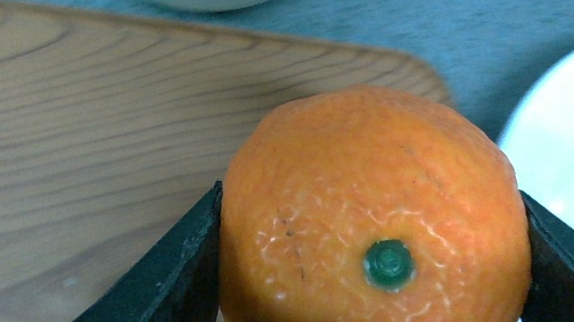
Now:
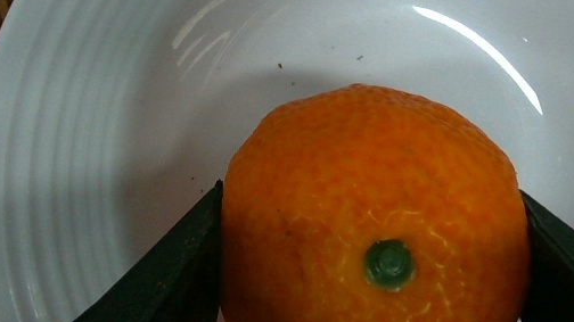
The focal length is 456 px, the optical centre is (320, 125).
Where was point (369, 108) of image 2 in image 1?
moved
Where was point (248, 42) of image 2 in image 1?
out of view
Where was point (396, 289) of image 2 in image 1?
moved
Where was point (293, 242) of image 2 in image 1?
moved
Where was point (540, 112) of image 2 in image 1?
out of view
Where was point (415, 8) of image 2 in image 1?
out of view
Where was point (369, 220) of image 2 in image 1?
moved
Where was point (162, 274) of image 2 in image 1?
on the gripper
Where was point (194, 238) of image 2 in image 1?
on the gripper
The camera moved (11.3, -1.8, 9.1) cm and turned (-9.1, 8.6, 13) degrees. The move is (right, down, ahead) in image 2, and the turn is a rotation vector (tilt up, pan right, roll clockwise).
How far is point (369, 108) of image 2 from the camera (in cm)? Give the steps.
Same point in image 1: it moved, so can't triangulate
Estimated depth ~ 8.8 cm
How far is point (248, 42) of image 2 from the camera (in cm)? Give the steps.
Same point in image 1: out of view, so can't triangulate
Estimated depth ~ 13.5 cm
